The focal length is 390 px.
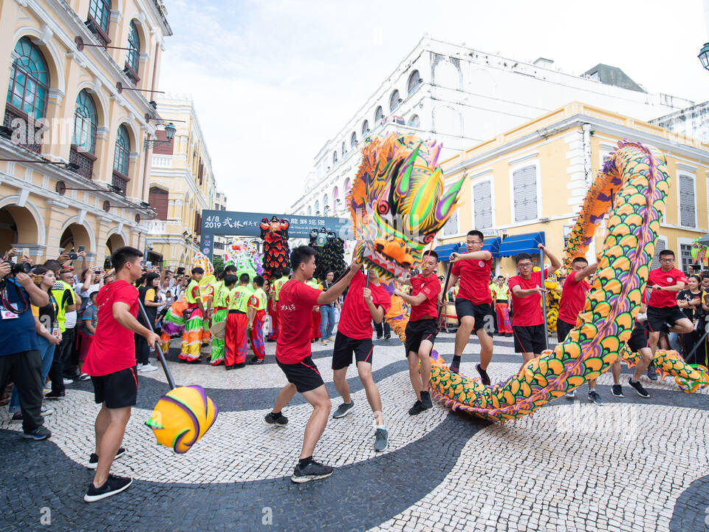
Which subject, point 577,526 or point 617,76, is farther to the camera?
point 617,76

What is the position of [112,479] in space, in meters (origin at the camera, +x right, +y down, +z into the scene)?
(-1.71, 1.52, 2.93)

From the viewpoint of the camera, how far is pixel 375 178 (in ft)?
12.6

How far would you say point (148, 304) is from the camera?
694 centimetres

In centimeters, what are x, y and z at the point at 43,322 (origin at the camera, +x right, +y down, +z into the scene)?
(-373, 68, 500)

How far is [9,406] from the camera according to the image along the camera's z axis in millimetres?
4896

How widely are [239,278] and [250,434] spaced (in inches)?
157

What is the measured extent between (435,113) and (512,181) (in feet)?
28.4

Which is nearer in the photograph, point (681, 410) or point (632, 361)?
point (681, 410)

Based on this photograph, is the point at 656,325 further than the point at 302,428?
Yes

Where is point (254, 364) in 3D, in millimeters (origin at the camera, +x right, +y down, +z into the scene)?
(-1938, 1943, 7915)

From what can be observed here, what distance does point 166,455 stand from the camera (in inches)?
141

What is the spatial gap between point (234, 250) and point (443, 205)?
9617 millimetres

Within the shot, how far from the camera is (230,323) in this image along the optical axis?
7361 mm

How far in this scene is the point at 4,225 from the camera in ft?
36.5

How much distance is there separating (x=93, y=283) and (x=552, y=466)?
6.80m

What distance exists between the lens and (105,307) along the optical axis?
122 inches

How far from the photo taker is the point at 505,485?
280cm

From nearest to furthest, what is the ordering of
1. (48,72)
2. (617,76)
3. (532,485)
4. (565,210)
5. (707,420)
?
(532,485), (707,420), (48,72), (565,210), (617,76)

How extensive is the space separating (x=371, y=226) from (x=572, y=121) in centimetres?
1439

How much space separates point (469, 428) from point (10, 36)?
39.8ft

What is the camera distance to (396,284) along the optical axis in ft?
13.9

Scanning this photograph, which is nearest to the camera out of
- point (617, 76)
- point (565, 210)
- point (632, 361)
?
point (632, 361)
